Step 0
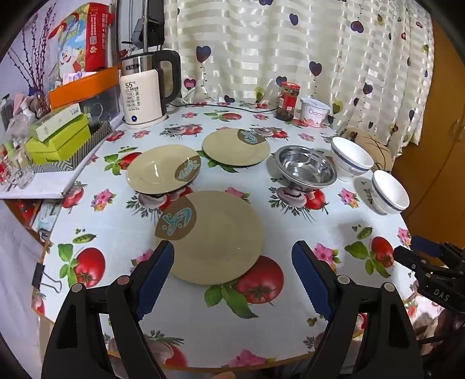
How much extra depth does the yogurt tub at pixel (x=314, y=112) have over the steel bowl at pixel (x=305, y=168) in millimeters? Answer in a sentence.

The distance from the camera to the yogurt tub at pixel (x=314, y=112) exceeds that to the steel bowl at pixel (x=305, y=168) by 165 millimetres.

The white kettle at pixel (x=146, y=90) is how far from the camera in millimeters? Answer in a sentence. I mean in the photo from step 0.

From the lens, the white kettle at pixel (x=146, y=90) is about 402 millimetres away.

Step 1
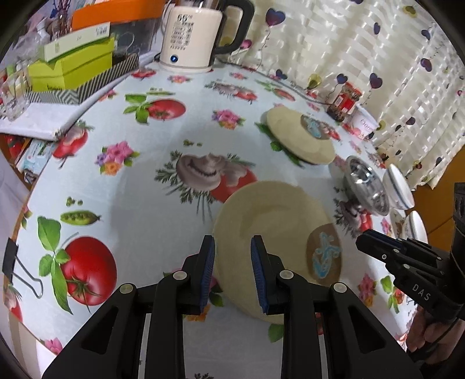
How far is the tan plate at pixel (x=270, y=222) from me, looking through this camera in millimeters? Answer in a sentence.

The estimated depth of the tan plate at pixel (x=270, y=222) from the camera is 176 millimetres.

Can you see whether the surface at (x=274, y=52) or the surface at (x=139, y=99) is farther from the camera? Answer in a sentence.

Comparing how far the surface at (x=274, y=52) and the surface at (x=139, y=99) are from the camera, the farther is the surface at (x=274, y=52).

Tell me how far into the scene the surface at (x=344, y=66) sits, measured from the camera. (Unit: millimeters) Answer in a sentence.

The estimated depth of the surface at (x=344, y=66) from the camera is 390 millimetres.

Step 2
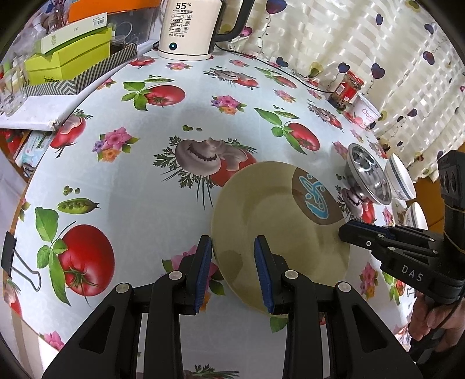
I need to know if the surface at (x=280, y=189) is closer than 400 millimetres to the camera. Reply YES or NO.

YES

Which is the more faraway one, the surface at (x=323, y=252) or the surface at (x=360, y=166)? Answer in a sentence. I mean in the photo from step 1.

Ranking the surface at (x=323, y=252) and the surface at (x=360, y=166) by depth, the farther comes out as the surface at (x=360, y=166).

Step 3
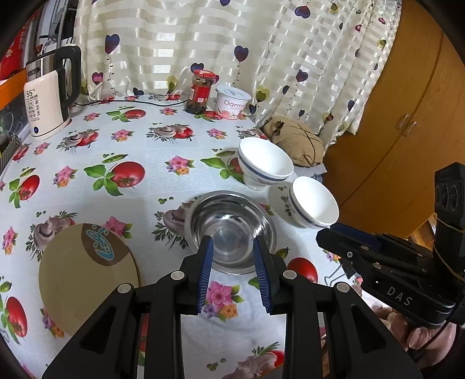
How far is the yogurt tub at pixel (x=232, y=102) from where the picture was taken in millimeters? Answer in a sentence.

Along the camera's viewing axis, the yogurt tub at pixel (x=232, y=102) is 483 millimetres out.

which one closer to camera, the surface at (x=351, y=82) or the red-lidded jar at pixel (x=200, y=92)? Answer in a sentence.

Comparing how far the surface at (x=351, y=82) and the red-lidded jar at pixel (x=200, y=92) are from the camera, the nearer is the red-lidded jar at pixel (x=200, y=92).

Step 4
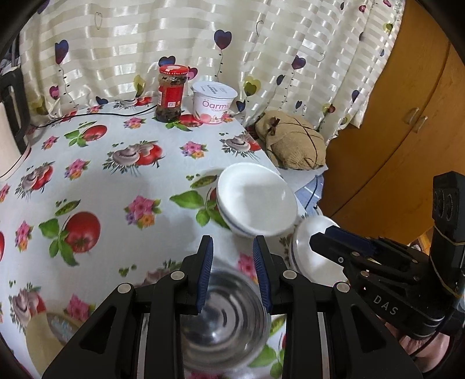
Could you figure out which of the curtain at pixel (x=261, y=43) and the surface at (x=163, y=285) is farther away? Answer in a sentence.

Of the two, the curtain at pixel (x=261, y=43) and the surface at (x=163, y=285), the farther is the curtain at pixel (x=261, y=43).

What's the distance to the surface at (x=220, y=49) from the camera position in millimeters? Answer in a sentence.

The distance from the camera to the surface at (x=220, y=49) comes out to 391 millimetres.

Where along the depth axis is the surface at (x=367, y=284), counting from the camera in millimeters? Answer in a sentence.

The camera sees the surface at (x=367, y=284) at a depth of 74 millimetres.

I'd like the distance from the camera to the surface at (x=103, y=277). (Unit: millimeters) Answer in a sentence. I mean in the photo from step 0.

From where the picture was taken, the surface at (x=103, y=277) is about 179 millimetres away.

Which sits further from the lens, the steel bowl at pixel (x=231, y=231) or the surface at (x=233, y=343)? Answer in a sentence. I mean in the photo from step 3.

As for the surface at (x=233, y=343) and the steel bowl at pixel (x=231, y=231), the farther away is the steel bowl at pixel (x=231, y=231).

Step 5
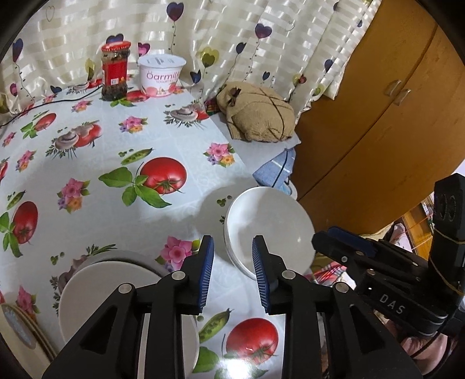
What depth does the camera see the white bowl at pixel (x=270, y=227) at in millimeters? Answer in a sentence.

Measured from the camera, the white bowl at pixel (x=270, y=227) is 207 millimetres away.

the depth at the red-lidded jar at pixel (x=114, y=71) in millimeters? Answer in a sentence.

Seen from the camera, the red-lidded jar at pixel (x=114, y=71) lies at a depth of 237 millimetres.

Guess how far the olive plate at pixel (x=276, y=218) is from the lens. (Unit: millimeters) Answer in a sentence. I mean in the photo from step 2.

The range from the camera to the olive plate at pixel (x=276, y=218) is 161 millimetres.

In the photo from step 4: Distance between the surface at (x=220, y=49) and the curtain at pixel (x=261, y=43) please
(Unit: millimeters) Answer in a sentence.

Going straight from the surface at (x=220, y=49) to the curtain at pixel (x=261, y=43) covers 136 millimetres.

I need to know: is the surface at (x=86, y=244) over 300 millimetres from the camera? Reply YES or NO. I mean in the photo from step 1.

NO

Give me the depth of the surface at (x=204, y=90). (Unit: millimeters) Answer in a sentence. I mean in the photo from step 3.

Looking through the camera, the surface at (x=204, y=90) is about 442 millimetres away.

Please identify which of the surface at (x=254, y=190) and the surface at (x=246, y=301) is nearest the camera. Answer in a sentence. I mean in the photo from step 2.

Of the surface at (x=254, y=190) and the surface at (x=246, y=301), the one in front from the camera's view is the surface at (x=246, y=301).

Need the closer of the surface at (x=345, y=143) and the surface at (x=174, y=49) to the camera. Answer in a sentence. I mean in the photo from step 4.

Of the surface at (x=345, y=143) and the surface at (x=174, y=49), the lower depth value goes to the surface at (x=174, y=49).

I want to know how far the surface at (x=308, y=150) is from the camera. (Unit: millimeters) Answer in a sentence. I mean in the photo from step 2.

The distance from the camera to the surface at (x=308, y=150) is 263 millimetres.

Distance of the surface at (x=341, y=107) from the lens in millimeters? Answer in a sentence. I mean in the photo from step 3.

The estimated depth of the surface at (x=341, y=107) from the camera is 704 millimetres.

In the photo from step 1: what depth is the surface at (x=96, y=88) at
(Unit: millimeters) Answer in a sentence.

The distance between the lens and the surface at (x=96, y=88) is 234 millimetres.

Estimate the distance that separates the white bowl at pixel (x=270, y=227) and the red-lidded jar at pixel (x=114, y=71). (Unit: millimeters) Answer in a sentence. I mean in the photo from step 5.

The estimated distance from the red-lidded jar at pixel (x=114, y=71) to the white bowl at pixel (x=270, y=227) is 403 millimetres.

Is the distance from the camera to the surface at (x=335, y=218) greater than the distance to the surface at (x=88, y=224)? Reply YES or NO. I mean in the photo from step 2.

YES

